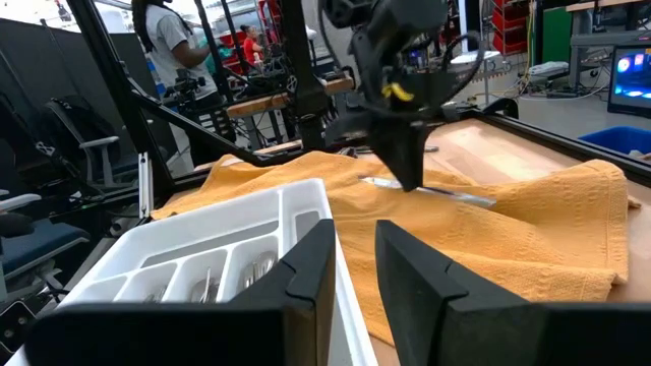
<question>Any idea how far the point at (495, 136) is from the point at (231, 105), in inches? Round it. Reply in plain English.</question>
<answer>The distance from the point at (495, 136) to the point at (231, 105) is 74 in.</answer>
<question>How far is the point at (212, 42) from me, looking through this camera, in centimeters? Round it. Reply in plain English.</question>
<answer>Relative to the camera, the point at (212, 42) sits at a depth of 212 cm.</answer>
